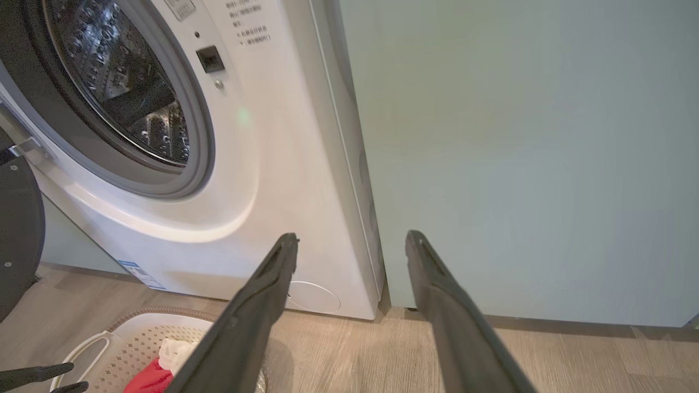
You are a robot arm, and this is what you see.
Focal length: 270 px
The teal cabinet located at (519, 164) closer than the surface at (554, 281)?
yes
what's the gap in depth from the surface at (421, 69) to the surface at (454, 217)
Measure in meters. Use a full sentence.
The front-to-back separation from the surface at (421, 69) back to the surface at (454, 217) is 0.088 meters.
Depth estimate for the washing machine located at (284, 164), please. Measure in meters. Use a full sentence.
The washing machine located at (284, 164) appears at a camera distance of 0.286 meters.
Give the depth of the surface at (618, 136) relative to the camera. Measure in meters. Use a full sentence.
From where the picture was taken, the surface at (618, 136) is about 0.204 meters away.
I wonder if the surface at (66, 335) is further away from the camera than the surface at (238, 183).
yes
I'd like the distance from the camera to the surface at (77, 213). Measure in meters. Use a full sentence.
The distance from the camera to the surface at (77, 213) comes out to 0.490 meters.
